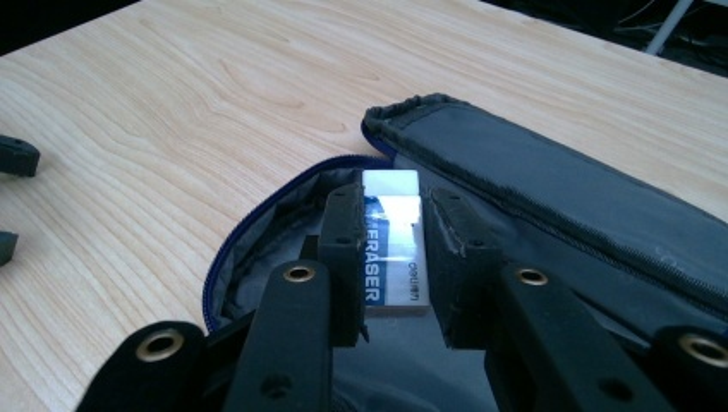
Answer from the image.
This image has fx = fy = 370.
Q1. how far is it point (146, 290) to point (268, 206)
Answer in centimeters. Digits only.
A1. 8.5

Q2. From where the camera stands, is the white eraser or point (110, 31) closer?
A2. white eraser

Q3. Relative to the camera, is point (673, 289) nearer than point (347, 157)?
A3. yes

